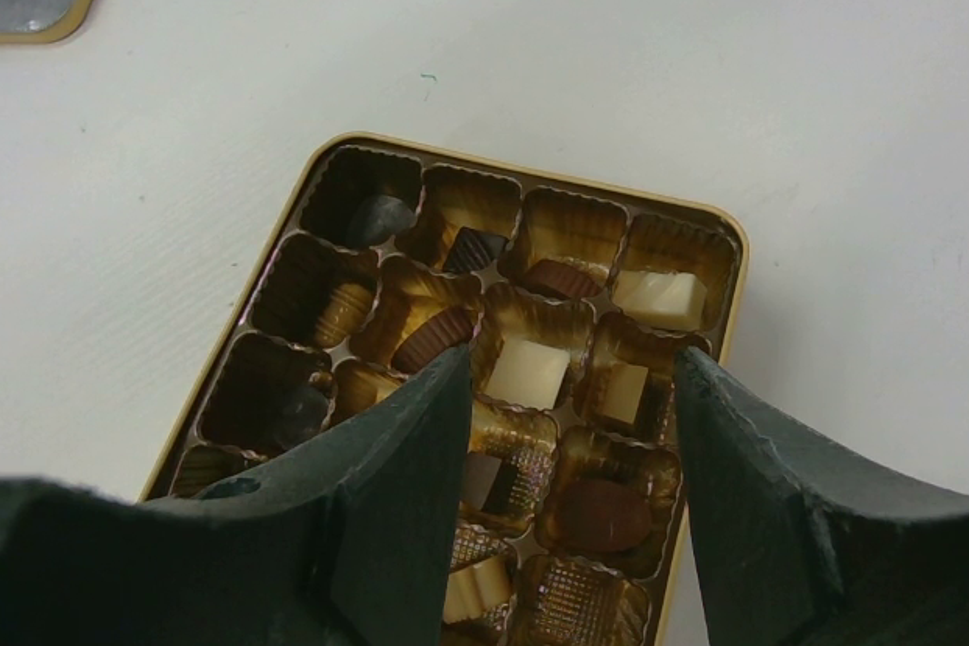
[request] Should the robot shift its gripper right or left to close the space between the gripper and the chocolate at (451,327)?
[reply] left
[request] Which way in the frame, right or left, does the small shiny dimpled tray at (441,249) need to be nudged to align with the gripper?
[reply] right
